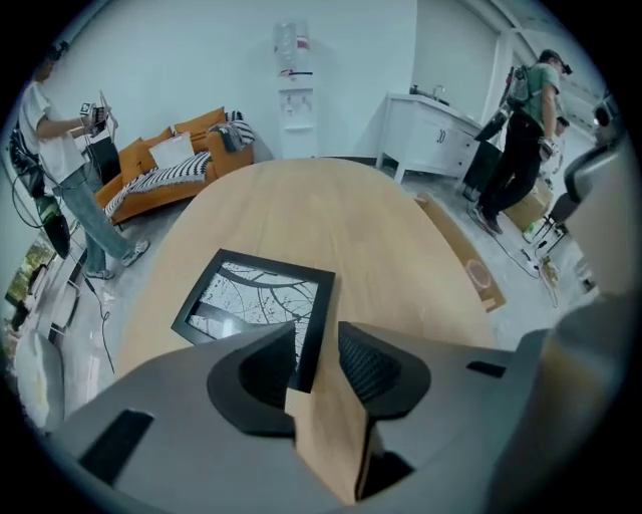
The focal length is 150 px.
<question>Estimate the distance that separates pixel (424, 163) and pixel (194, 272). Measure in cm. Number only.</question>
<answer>169</answer>
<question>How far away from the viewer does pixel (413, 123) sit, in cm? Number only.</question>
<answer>85</answer>
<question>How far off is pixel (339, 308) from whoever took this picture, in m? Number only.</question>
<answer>0.14</answer>
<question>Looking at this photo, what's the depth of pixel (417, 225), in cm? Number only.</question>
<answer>23</answer>
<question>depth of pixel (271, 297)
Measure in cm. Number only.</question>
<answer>14</answer>
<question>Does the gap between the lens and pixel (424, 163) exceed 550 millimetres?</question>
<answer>yes</answer>
